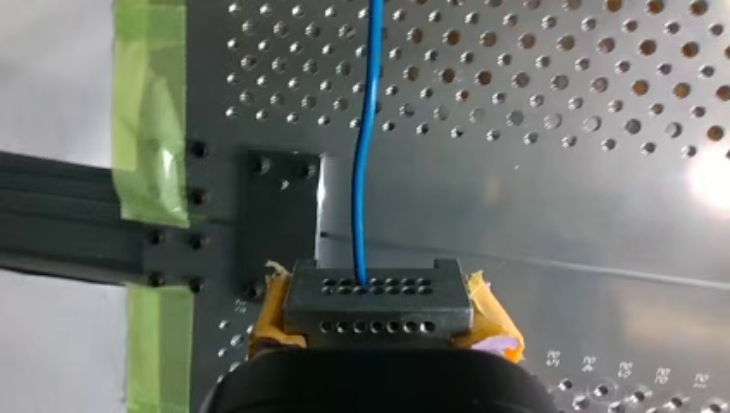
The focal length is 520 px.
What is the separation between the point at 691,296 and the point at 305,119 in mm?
240

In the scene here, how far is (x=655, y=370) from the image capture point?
0.30 m

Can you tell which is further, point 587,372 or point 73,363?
point 73,363

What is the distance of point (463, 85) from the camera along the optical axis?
0.29m

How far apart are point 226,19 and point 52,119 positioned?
0.14m

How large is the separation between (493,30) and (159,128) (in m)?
0.21

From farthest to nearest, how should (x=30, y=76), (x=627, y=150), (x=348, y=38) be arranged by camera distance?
(x=30, y=76), (x=348, y=38), (x=627, y=150)

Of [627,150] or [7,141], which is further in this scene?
[7,141]

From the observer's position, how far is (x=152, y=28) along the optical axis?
12.77 inches

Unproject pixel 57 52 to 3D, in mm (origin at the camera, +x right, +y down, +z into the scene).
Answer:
(-203, -111, 342)

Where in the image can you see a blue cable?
(367,147)

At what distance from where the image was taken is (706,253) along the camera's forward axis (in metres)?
0.28

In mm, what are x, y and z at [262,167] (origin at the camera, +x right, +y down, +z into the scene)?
(-64, -33, 317)

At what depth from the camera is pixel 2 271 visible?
0.39m

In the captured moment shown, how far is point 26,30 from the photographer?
344mm

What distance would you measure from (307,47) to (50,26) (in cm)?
17.7

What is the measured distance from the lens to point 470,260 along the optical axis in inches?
12.11

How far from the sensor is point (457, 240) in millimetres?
307
